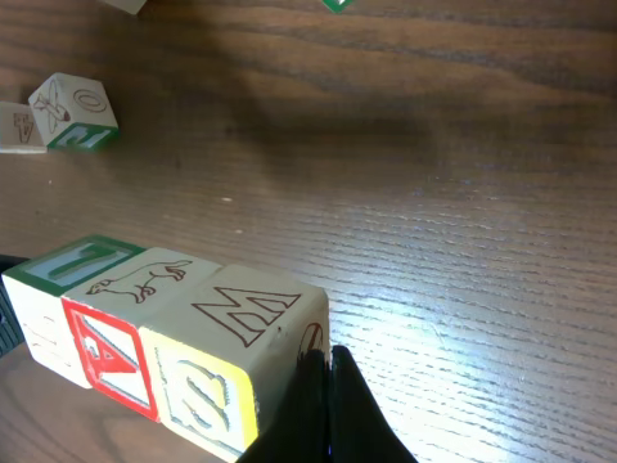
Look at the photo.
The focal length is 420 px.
Input: Find the distance between the green-edged block @ (85,136) and the camera. I need it in meters. Digits only.
Output: 0.237
Input: Align with the green-edged block @ (85,136): left or right?
Output: left
Input: In the wrist cam, what up/down offset separates the end effector's pointing axis from the green-edged block @ (85,136)? I need it in meters.
Output: 0.021 up
